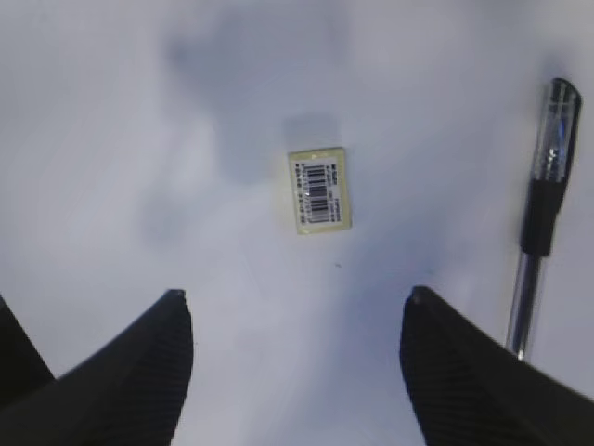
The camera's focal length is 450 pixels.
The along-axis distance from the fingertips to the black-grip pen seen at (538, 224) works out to 2.5 inches.
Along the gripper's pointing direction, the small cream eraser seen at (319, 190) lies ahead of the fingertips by 3.0 inches.
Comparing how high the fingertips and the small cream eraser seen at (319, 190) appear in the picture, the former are lower.
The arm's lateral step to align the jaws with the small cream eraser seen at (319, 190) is 0.5 inches to the right.
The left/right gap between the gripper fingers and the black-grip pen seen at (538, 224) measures 3.9 inches to the right.
